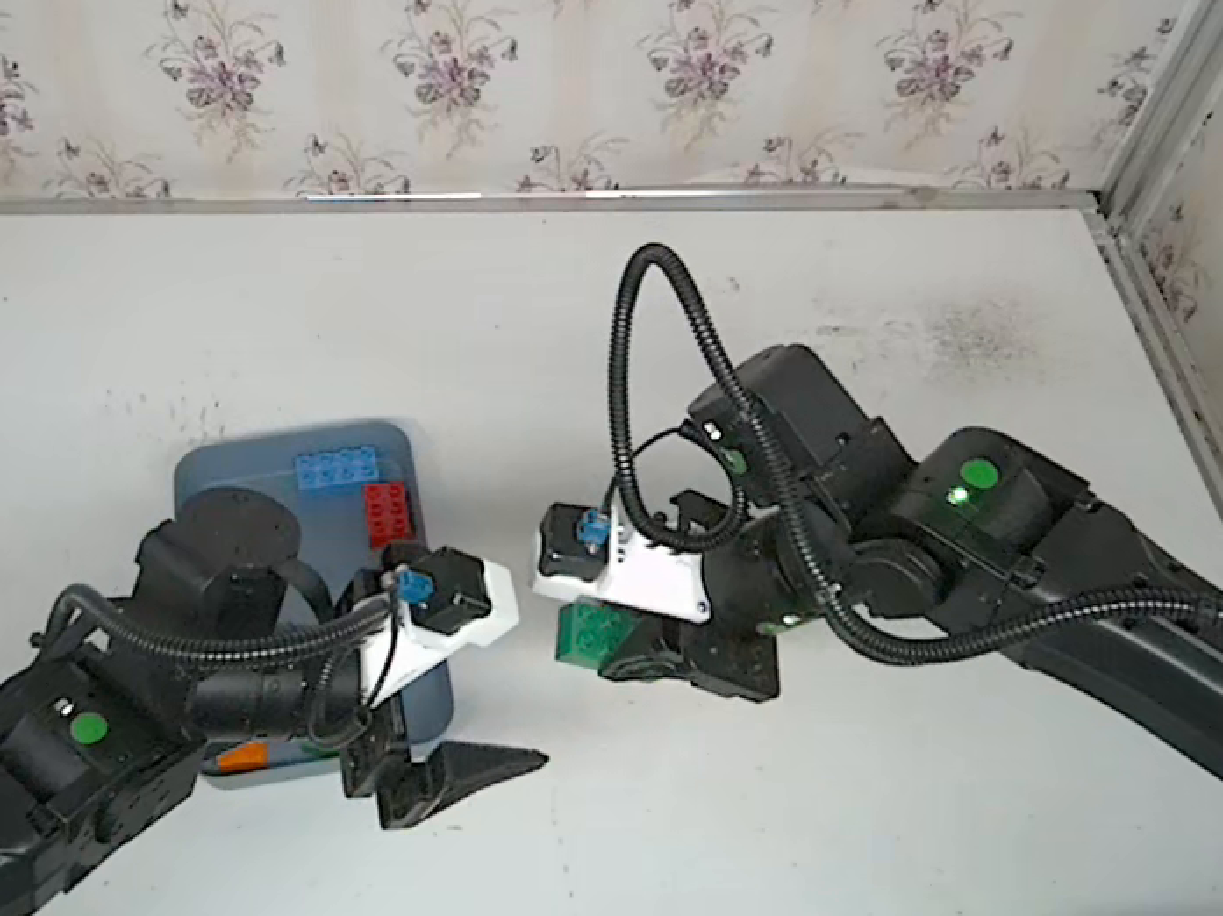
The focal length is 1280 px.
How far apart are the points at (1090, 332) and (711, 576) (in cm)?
67.4
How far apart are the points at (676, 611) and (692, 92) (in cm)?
68.0
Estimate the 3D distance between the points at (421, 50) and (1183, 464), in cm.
74.2
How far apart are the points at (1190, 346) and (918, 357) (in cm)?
28.0
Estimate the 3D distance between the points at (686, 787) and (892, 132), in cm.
67.6
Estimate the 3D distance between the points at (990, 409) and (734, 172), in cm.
34.1
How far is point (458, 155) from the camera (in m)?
1.248
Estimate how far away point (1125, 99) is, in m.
1.202
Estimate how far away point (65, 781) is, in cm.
53.0
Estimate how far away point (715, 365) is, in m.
0.577
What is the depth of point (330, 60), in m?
1.159
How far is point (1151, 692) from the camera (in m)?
0.490
